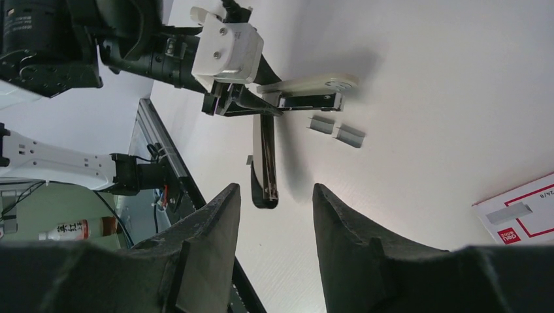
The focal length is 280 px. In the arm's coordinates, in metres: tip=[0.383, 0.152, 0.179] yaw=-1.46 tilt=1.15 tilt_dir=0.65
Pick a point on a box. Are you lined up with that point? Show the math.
Box: pixel (516, 213)
Spot straight below the gripper: (413, 175)
Offset right in the image ~ 0.077 m
Offset up in the image ~ -0.024 m
Image right, in the arm's axes = (cos(yaw), sin(yaw)) = (cos(-1.46), sin(-1.46)) = (0.111, -0.994)
Image up, in the arm's axes = (-sin(yaw), cos(yaw)) = (0.994, 0.111)
Move = offset right * image right + offset up * image up = 0.077 * (0.111, -0.994) + (-0.024) * (0.994, 0.111) = (-0.015, -0.079) m
New position = tip + move = (0.383, 0.152) + (-0.015, -0.079) = (0.368, 0.073) m
Length of the move = sqrt((-0.015)**2 + (-0.079)**2) = 0.080 m
Lined up (within 0.02 m)? 0.080 >= 0.02, so no
